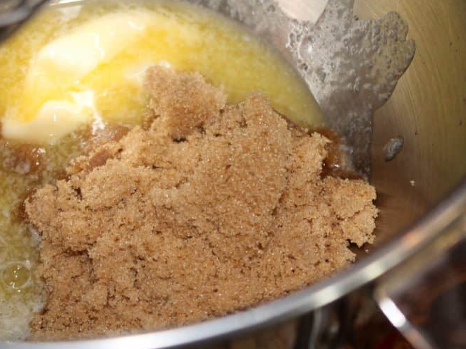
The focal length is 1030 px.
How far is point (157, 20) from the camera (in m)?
0.40
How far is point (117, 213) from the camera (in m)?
0.34
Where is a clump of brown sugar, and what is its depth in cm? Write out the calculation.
Position in the image: (190, 217)
Edge pixels: (40, 263), (369, 185)
Size in the image = √((369 − 40)² + (263 − 185)²) = 338 px
Real size ≈ 11.0 cm
Depth = focal length × real size / size in the image = 1030 × 11.0 / 338 = 33.5 cm
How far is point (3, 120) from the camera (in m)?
0.38
